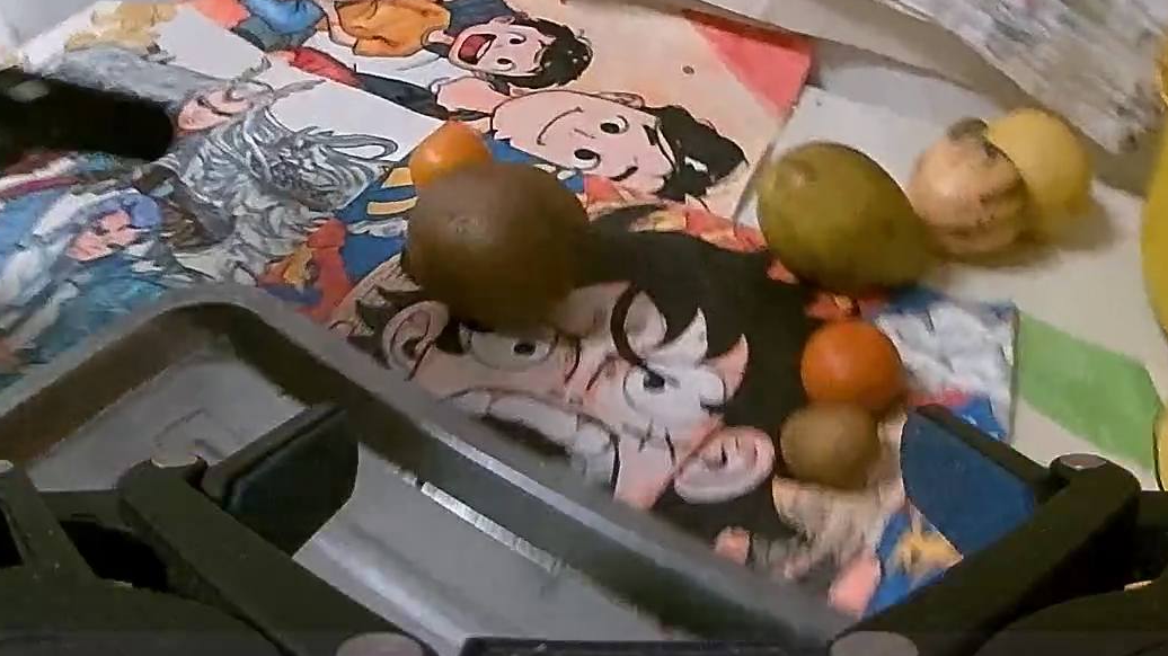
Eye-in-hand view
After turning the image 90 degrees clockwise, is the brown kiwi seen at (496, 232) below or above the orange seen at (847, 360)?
above
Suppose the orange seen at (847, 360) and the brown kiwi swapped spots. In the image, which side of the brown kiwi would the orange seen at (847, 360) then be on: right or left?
left
